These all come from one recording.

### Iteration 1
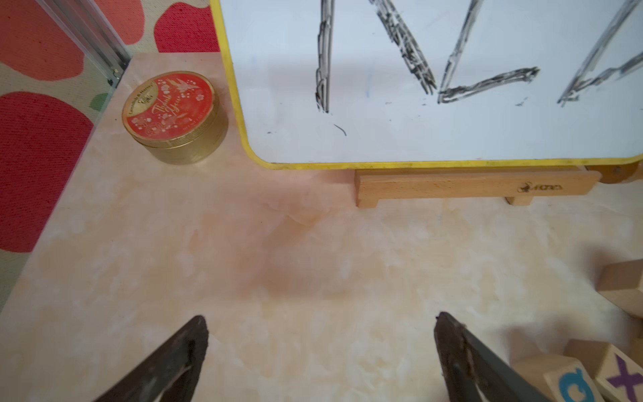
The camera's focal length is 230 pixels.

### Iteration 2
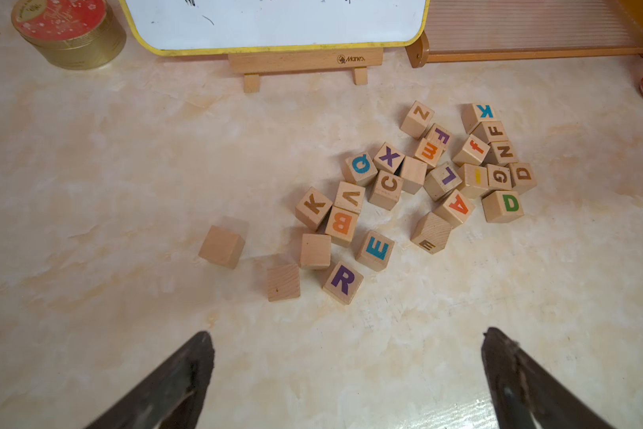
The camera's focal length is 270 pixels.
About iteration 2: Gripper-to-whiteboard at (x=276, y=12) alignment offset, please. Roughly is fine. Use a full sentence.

You point straight at the whiteboard at (x=276, y=12) after moving 8cm to the left and 12cm up.

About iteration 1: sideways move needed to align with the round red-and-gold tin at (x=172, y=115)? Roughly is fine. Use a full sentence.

Laterally, the round red-and-gold tin at (x=172, y=115) lies away from the gripper tips by 15cm to the left.

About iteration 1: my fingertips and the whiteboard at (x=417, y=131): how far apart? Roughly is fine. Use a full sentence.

The distance separating the whiteboard at (x=417, y=131) from the fingertips is 15cm.

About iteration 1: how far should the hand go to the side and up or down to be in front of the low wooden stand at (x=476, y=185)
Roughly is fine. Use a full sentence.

To point right at the low wooden stand at (x=476, y=185), I need to shift 13cm to the right and 1cm up.

